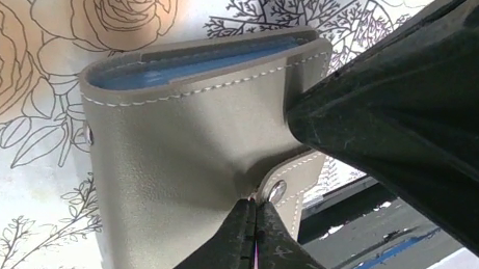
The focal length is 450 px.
- From the wrist camera, does the wallet at (171, 158) show up left or right of the gripper?
- Left
